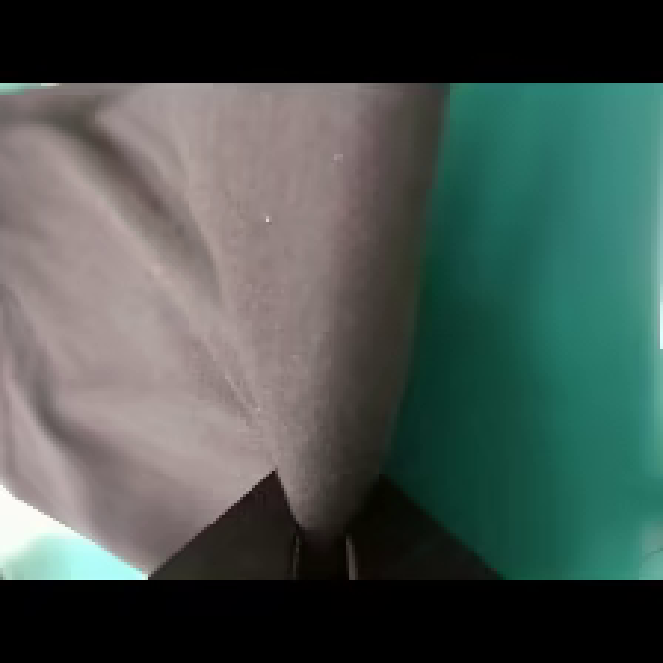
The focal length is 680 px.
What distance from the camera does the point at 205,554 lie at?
4.37 inches

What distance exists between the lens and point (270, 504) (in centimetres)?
13.2

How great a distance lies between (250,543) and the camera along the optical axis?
0.115 m

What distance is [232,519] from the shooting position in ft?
0.408

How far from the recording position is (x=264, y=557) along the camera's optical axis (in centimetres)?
11.1

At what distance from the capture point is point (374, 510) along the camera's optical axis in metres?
0.128

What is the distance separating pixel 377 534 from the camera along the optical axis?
0.387 ft

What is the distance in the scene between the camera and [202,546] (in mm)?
115

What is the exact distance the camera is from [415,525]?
4.72 inches

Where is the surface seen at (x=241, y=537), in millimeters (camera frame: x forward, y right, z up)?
(117, -8, -29)
